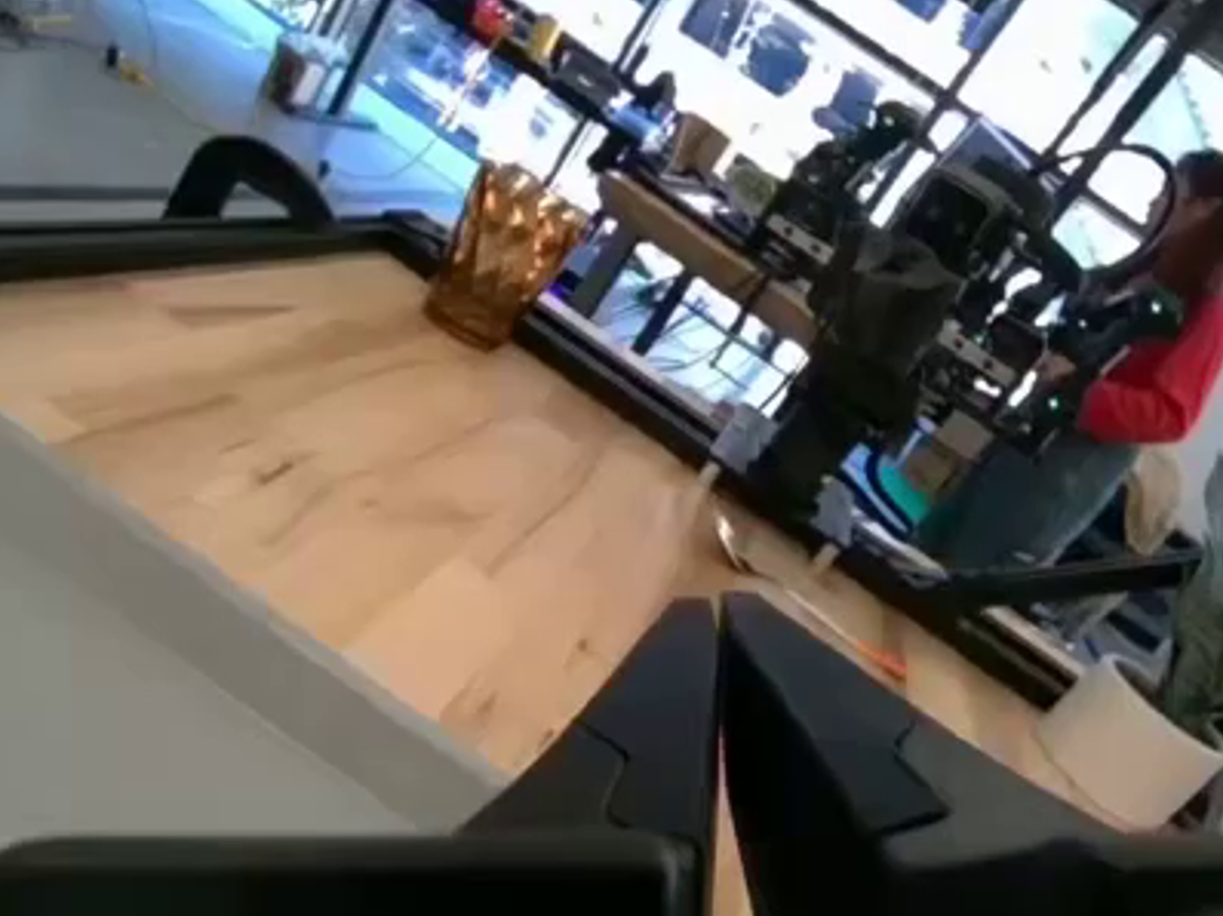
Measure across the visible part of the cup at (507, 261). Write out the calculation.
Physical size: about 7.6 cm
Opposite edges: (452, 234), (549, 282)
Size in pixels = sqrt((549 - 452)^2 + (282 - 234)^2) = 108 px
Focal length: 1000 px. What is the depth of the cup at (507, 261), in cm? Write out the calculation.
Depth = focal length * physical size / size in pixels = 1000 * 7.6 / 108 = 70.4 cm
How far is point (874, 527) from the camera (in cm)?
78.6
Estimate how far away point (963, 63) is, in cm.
353.4
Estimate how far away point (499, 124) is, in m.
3.952
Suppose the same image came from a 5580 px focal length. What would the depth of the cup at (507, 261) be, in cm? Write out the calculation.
Depth = focal length * physical size / size in pixels = 5580 * 7.6 / 108 = 392.7 cm
